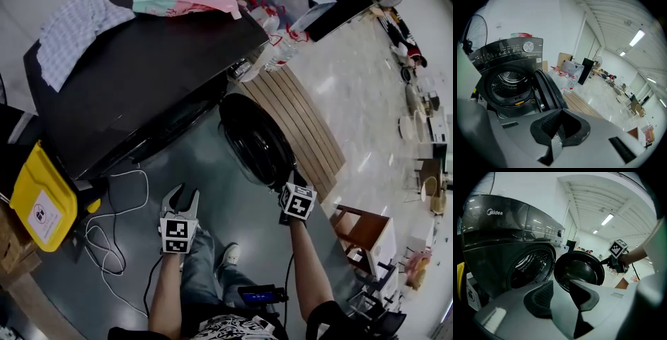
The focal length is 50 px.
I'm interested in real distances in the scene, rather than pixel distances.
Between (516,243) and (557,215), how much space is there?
164.9 centimetres

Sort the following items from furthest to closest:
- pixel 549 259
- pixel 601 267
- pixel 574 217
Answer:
1. pixel 574 217
2. pixel 549 259
3. pixel 601 267

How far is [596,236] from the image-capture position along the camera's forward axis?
4.38 m

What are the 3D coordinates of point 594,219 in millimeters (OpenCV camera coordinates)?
(1989, -2219, 2328)

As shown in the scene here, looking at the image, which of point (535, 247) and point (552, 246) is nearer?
point (535, 247)

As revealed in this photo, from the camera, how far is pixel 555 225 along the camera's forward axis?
0.876ft

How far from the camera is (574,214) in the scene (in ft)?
7.73

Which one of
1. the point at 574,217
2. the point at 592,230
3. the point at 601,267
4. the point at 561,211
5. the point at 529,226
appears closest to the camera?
the point at 529,226

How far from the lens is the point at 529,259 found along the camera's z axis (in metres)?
0.40

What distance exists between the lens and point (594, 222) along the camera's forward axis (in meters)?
2.67

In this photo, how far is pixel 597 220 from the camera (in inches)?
88.56

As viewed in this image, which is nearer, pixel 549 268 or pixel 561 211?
pixel 549 268

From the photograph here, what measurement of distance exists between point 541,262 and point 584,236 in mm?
5555

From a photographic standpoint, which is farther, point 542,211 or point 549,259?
point 549,259

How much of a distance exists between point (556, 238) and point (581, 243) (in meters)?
5.46

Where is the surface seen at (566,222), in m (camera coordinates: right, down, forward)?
(0.245, -1.693, 2.246)

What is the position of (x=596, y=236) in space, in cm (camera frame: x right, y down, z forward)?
(357.8, -198.6, 439.6)

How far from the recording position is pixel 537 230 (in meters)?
0.18

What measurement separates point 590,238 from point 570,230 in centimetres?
281.7

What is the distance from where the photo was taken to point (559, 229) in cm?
32.8

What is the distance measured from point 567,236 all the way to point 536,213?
3193mm

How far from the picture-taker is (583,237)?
4.92 metres

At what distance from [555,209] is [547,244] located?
142.8cm
